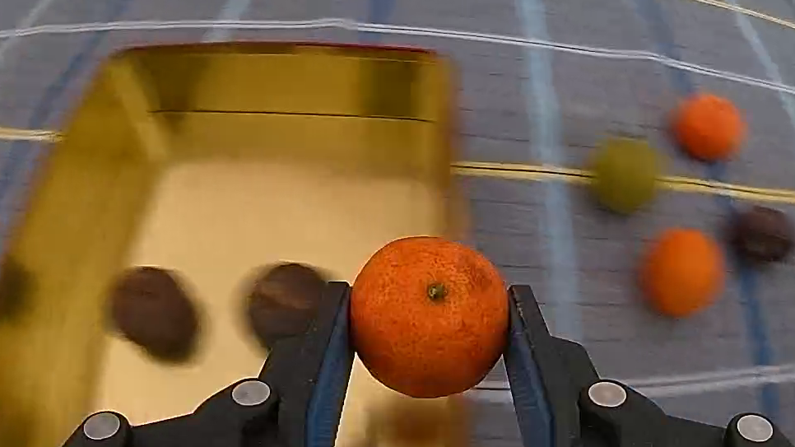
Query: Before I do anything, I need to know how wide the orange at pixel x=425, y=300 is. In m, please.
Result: 0.035 m
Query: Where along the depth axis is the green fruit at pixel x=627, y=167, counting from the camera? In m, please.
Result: 0.218 m
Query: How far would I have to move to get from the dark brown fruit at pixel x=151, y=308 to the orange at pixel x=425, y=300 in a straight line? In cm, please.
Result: 12.6 cm
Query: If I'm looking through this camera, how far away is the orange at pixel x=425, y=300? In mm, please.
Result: 103 mm
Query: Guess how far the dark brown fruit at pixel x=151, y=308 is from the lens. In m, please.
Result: 0.168 m
